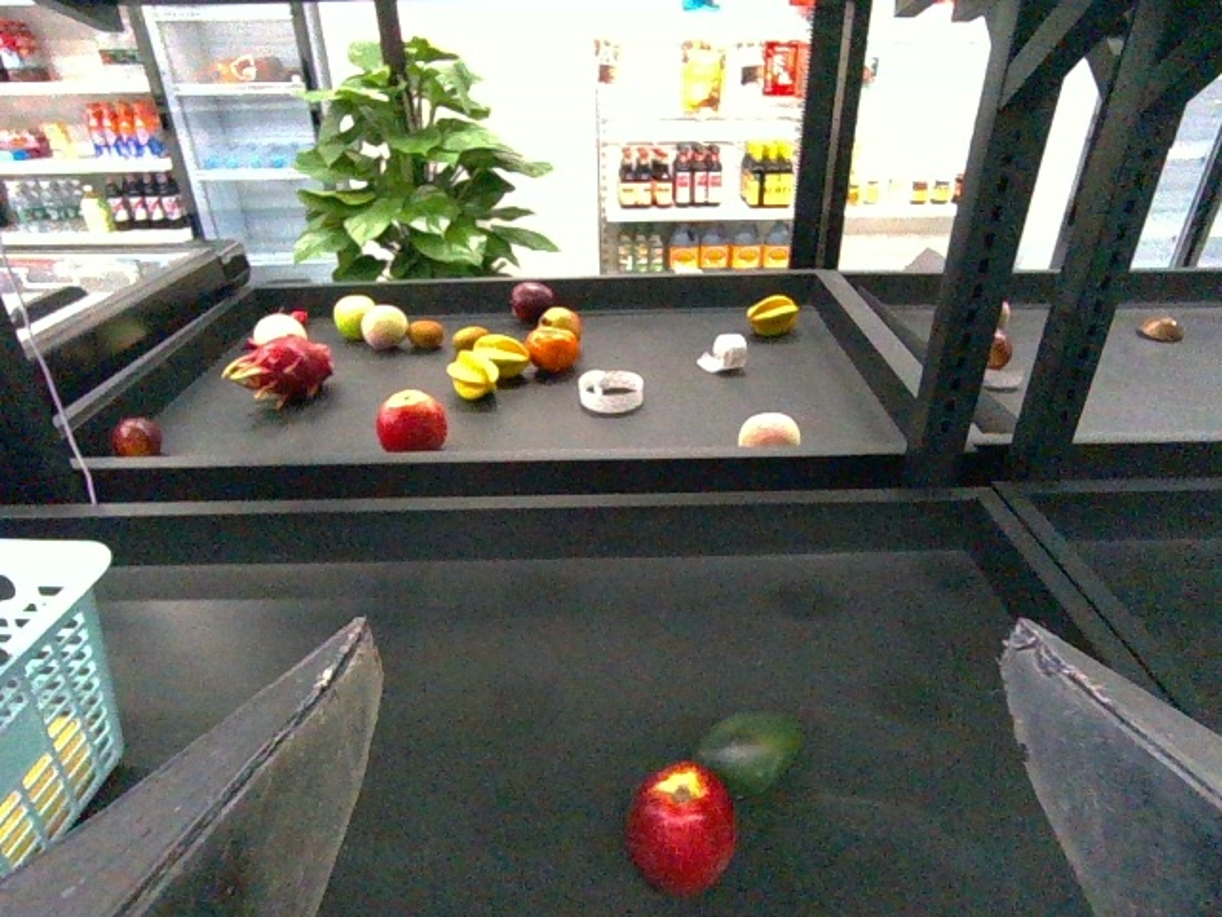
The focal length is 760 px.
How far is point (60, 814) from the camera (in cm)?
54.8
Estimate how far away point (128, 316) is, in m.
1.234
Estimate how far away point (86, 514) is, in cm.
82.3
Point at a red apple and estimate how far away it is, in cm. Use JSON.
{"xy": [413, 425], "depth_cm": 101.5}
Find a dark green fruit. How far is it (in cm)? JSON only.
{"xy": [749, 749], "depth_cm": 56.7}
